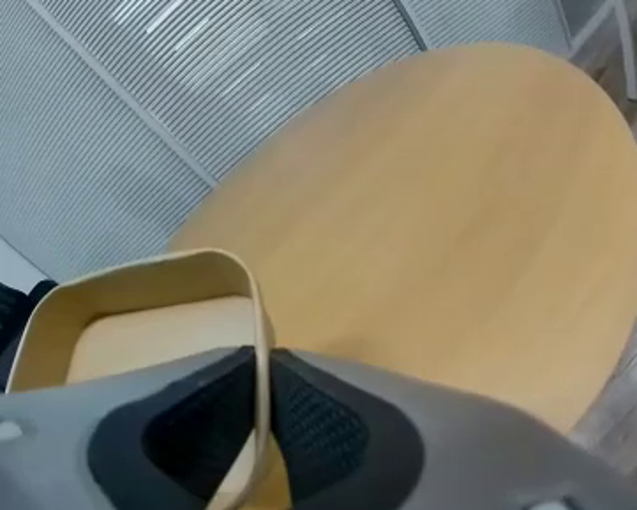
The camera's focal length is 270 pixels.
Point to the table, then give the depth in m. x=464, y=196, 0.266 meters
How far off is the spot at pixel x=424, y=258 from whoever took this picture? 0.252 meters
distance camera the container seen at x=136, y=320 0.144 meters
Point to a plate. I can't tell, because I don't see any plate.
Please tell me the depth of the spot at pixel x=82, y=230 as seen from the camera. 0.994 meters
